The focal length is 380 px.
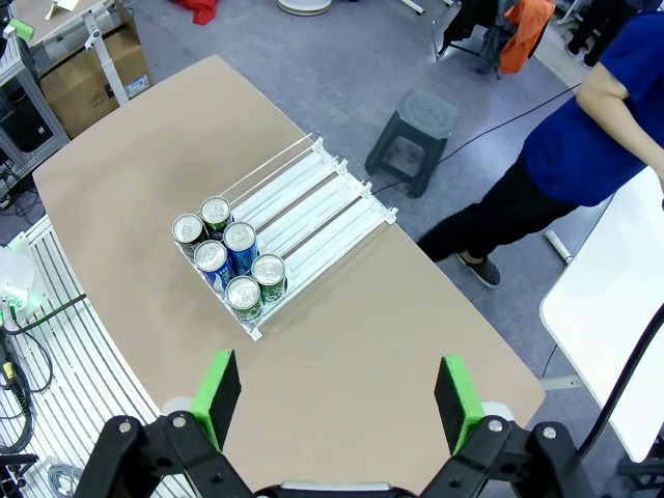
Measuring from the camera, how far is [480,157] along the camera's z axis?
2.02 metres

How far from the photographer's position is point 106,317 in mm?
634

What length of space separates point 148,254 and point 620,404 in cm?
117.2

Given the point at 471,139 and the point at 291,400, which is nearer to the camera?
the point at 291,400

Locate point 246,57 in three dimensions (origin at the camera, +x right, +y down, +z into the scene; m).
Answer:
(-0.512, -1.242, 2.012)

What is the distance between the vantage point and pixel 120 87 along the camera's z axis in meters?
1.46

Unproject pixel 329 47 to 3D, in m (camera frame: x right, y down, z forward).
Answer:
(-0.004, -1.370, 2.127)

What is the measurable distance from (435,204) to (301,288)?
1.35 m

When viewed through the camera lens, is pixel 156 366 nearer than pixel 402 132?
Yes

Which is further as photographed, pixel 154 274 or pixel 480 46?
pixel 480 46

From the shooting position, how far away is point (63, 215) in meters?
0.69

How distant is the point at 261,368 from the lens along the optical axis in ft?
2.10

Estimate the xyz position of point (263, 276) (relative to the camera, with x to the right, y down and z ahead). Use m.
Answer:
(-0.101, 0.024, 0.555)

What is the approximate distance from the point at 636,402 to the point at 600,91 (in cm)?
78.3

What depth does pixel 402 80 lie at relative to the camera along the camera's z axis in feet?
6.95

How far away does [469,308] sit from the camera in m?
0.72

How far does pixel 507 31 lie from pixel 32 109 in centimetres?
269.9

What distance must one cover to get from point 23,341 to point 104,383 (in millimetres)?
272

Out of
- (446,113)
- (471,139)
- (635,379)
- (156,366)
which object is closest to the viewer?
(156,366)

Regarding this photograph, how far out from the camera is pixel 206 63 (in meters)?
0.88

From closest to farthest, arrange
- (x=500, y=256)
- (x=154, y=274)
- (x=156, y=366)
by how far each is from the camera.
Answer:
(x=156, y=366), (x=154, y=274), (x=500, y=256)

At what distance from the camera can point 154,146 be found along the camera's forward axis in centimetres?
77.2

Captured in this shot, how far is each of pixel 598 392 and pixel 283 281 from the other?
785 mm
